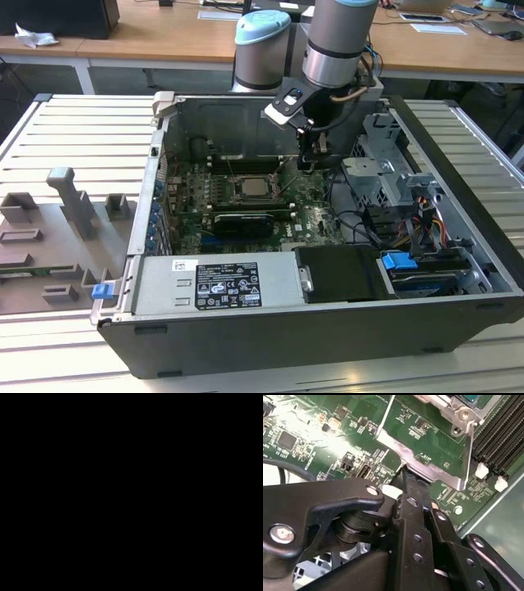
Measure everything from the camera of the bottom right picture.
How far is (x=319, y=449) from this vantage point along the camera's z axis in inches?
7.85

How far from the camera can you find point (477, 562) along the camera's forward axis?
0.096 m

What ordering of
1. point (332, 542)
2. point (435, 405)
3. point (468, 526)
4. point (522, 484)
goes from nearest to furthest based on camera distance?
point (332, 542) < point (435, 405) < point (522, 484) < point (468, 526)

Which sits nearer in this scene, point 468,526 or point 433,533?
point 433,533

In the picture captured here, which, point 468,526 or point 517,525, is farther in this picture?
point 468,526

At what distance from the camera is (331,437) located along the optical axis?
0.196m

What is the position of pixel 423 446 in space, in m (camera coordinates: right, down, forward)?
(0.023, -0.035, 0.203)

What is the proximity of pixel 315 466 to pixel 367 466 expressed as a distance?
4.2 centimetres

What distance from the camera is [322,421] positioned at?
189 millimetres

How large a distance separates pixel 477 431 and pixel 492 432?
0.033 ft

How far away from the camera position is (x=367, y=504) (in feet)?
0.363

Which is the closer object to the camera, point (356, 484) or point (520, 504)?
point (356, 484)

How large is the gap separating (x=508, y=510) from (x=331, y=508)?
0.160 m

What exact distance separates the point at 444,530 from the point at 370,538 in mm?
34

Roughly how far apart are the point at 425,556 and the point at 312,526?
4.1 cm

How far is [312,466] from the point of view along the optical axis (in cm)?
20.6

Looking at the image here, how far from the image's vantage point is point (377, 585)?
73 millimetres

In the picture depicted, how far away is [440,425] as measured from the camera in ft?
0.642

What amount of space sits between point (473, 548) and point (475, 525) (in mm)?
122

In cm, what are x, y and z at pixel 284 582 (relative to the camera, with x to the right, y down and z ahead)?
(-2.8, 2.3, 6.9)

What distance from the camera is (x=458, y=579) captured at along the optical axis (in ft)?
0.279

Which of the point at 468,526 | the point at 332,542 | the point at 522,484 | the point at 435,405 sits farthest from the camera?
the point at 468,526

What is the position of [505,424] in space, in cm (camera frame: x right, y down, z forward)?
(8.2, -5.0, 19.6)
